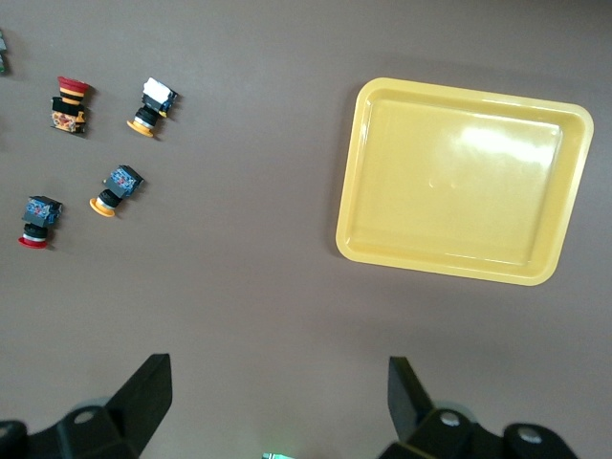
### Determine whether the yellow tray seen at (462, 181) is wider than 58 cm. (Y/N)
N.

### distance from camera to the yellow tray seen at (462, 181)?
Roughly 21.8 in.

